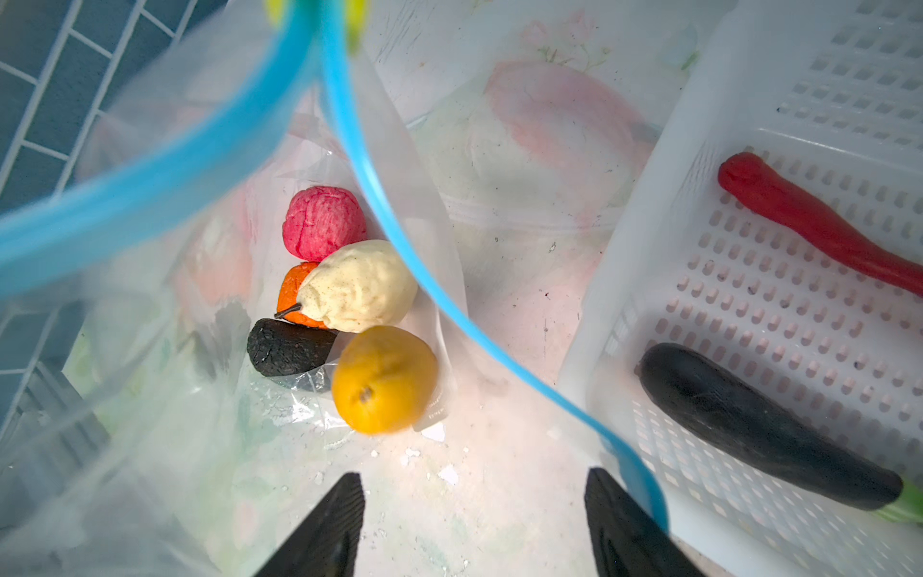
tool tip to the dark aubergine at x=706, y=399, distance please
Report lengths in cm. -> 17.1 cm
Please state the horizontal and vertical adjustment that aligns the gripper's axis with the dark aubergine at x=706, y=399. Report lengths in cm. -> 14.1 cm right; 4.7 cm down
